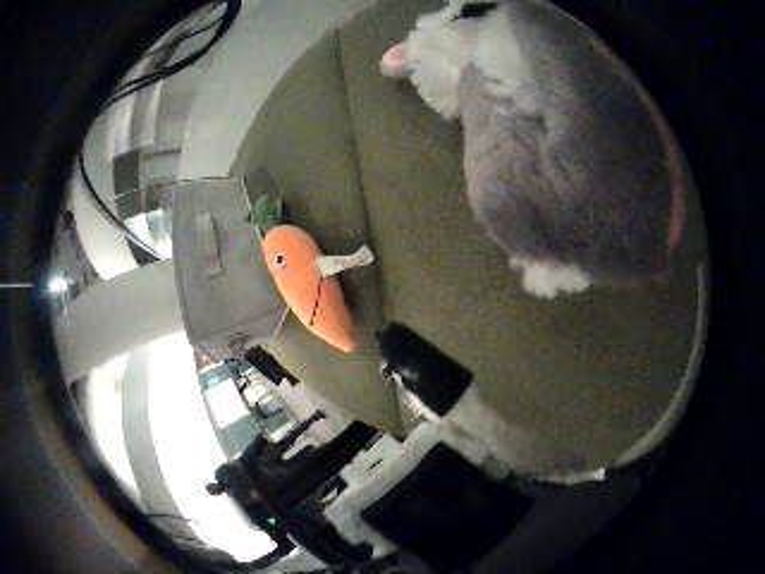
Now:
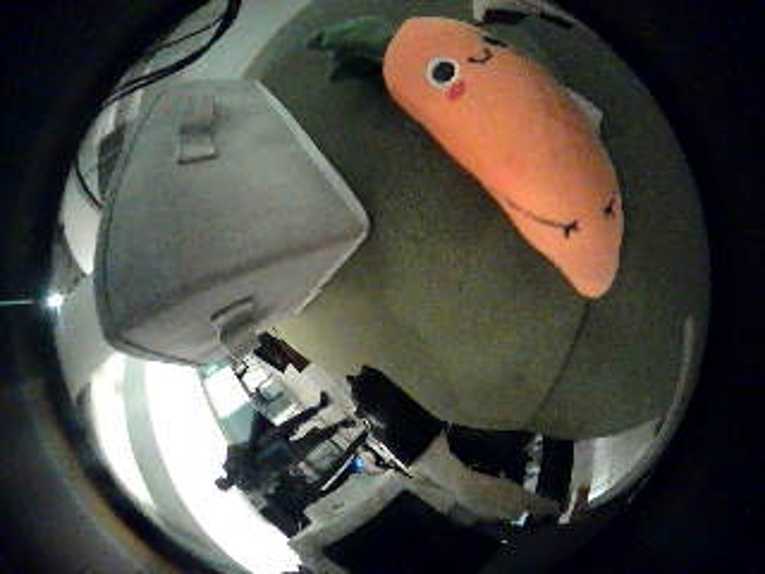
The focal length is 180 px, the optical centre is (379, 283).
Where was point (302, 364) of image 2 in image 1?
[293, 381]
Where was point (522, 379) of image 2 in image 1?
[370, 391]
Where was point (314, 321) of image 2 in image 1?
[290, 344]
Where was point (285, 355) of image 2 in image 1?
[279, 369]
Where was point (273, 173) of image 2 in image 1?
[248, 282]
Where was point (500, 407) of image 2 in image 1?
[372, 410]
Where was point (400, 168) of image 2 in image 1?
hidden
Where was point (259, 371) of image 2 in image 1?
[259, 387]
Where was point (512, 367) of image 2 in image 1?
[362, 382]
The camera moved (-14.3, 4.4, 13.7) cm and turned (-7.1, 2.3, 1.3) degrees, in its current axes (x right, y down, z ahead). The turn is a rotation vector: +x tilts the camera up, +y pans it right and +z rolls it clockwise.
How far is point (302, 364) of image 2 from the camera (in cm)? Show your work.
Same point in image 1: (293, 381)
Lens distortion: too large to triangulate
Estimated depth ≈ 105.0 cm
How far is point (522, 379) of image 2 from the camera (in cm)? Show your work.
Same point in image 1: (370, 391)
Lens distortion: too large to triangulate
Estimated depth ≈ 11.8 cm
